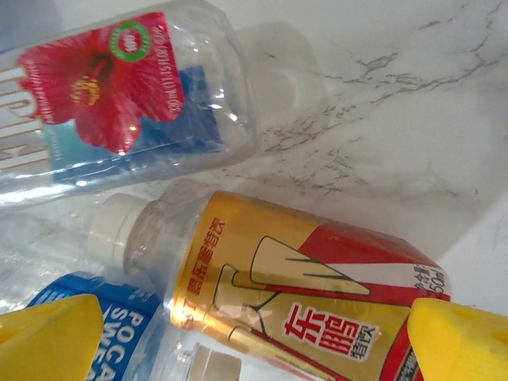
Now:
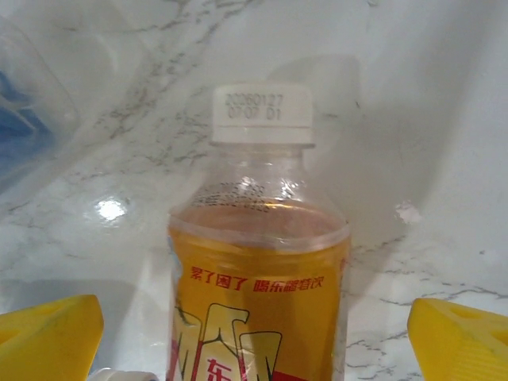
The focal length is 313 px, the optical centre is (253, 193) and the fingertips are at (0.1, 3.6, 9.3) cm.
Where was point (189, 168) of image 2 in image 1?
[322, 196]
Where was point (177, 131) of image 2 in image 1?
[325, 164]
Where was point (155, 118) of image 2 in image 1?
[311, 148]
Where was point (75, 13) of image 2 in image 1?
[279, 45]
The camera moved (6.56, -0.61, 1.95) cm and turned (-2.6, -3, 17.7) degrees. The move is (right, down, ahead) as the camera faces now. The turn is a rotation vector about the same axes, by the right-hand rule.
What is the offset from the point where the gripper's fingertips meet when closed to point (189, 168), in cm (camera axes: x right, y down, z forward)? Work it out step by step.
In image 1: (322, 196)
Lens distortion: small
With the camera's turn undone = (322, 196) rotated by (2.6, 3, -17.7) degrees = (335, 158)
Disparity in x = 335 − 189 = 146 px
Pixels from centre = 335 − 253 = 82 px
Depth = (focal length × move right − pixels from centre × move ahead) / disparity = (313 × 6.56 − 82 × 1.95) / 146 = (2053.28 − 159.9) / 146 = 1893.38 / 146 = 13.0 cm
Right of the camera = (x − centre x) × depth / focal length = (189 − 253) × 13.0 / 313 = -2.7 cm
Down from the camera = (y − centre y) × depth / focal length = (168 − 193) × 13.0 / 313 = -1.0 cm
From the fingertips = (right, down, depth) − fingertips = (-2.7, -1.0, 13.0) − (0.1, 3.6, 9.3) = (-2.8, -4.6, 3.7) cm
If I closed now, would that point be between the fingertips? no
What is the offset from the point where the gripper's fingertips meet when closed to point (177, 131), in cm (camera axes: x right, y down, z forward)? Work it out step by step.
In image 1: (325, 164)
Lens distortion: small
With the camera's turn undone = (325, 164) rotated by (2.6, 3, -17.7) degrees = (328, 126)
Disparity in x = 328 − 177 = 151 px
Pixels from centre = 328 − 253 = 75 px
Depth = (focal length × move right − pixels from centre × move ahead) / disparity = (313 × 6.56 − 75 × 1.95) / 151 = (2053.28 − 146.25) / 151 = 1907.03 / 151 = 12.6 cm
Right of the camera = (x − centre x) × depth / focal length = (177 − 253) × 12.6 / 313 = -3.1 cm
Down from the camera = (y − centre y) × depth / focal length = (131 − 193) × 12.6 / 313 = -2.5 cm
From the fingertips = (right, down, depth) − fingertips = (-3.1, -2.5, 12.6) − (0.1, 3.6, 9.3) = (-3.2, -6.1, 3.3) cm
If I closed now, would that point be between the fingertips? no
